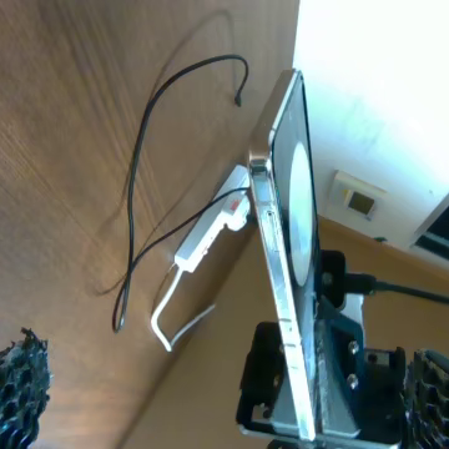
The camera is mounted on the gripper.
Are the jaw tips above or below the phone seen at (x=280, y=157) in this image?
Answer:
Below.
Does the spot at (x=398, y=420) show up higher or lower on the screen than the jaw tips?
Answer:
Lower.
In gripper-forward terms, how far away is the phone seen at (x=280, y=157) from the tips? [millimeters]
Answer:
49 millimeters.
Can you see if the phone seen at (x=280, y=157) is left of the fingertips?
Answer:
No.
